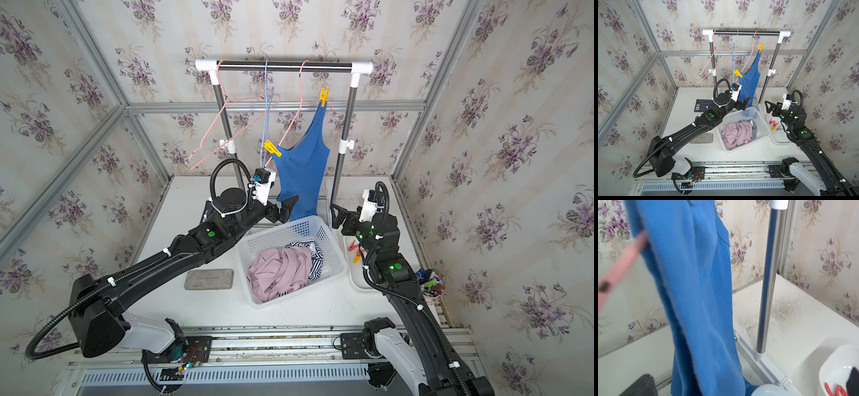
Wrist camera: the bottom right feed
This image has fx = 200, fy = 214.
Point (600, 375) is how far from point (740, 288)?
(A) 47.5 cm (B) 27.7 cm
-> A
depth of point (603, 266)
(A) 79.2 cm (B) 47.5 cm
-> B
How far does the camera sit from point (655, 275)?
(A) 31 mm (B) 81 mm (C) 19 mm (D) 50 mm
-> B
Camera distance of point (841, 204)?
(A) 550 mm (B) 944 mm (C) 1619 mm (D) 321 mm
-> A
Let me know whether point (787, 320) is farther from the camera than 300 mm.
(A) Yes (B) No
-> A
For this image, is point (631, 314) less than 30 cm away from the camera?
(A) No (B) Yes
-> A
